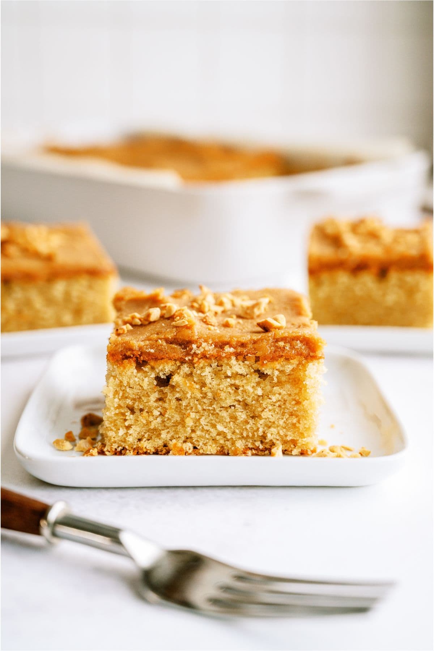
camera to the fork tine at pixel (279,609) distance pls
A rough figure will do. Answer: That's 29 centimeters.
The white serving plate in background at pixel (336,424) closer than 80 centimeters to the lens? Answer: Yes
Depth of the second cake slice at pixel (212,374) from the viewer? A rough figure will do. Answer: I'd estimate 36 centimeters.
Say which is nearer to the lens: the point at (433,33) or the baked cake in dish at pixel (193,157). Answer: The baked cake in dish at pixel (193,157) is nearer.
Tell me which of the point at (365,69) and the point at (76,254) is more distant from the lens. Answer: I think the point at (365,69).
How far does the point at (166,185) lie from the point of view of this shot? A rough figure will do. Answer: Somewhere near 56 centimeters.
